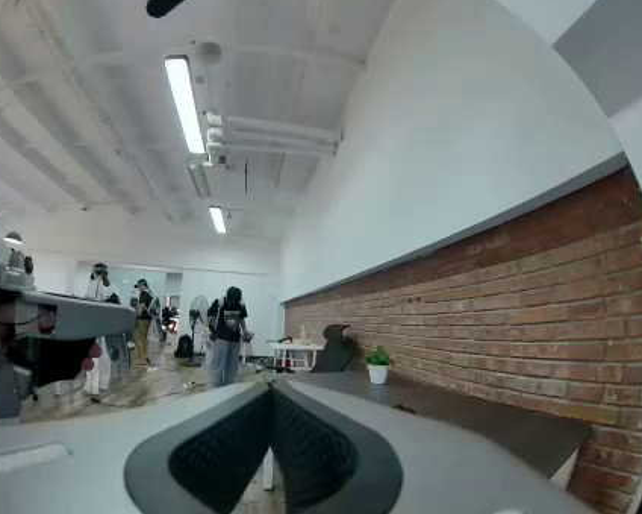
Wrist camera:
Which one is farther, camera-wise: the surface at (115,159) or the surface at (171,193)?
surface at (171,193)
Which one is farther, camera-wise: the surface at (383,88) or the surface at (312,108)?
surface at (312,108)
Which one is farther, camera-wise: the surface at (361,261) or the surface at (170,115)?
surface at (170,115)
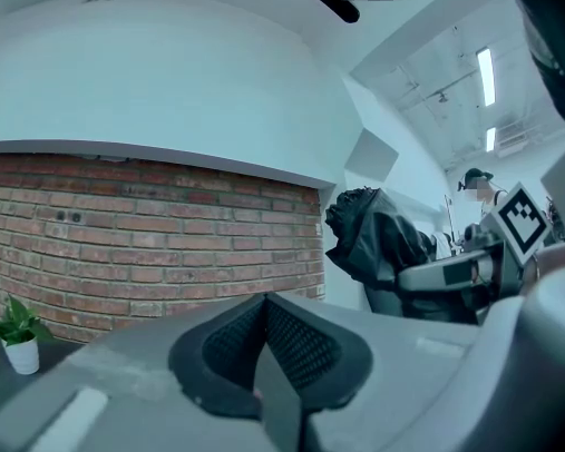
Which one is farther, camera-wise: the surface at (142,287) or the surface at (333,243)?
surface at (333,243)
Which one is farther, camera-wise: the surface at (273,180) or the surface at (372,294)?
surface at (273,180)
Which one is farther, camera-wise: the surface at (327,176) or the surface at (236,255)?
surface at (327,176)
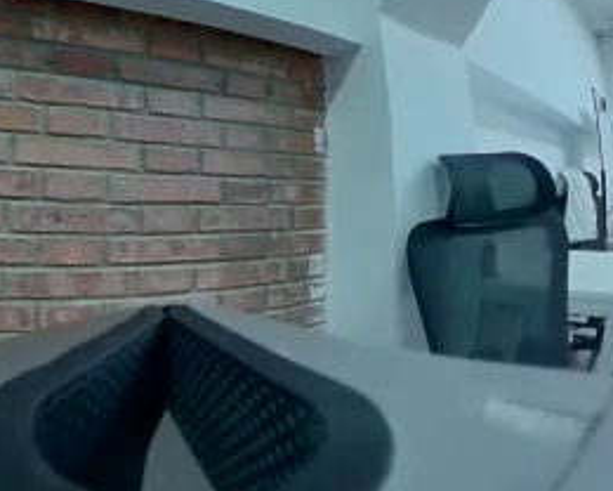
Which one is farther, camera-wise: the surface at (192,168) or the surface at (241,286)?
surface at (241,286)
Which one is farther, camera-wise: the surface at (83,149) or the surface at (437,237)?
surface at (437,237)
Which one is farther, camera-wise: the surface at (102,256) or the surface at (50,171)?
surface at (102,256)
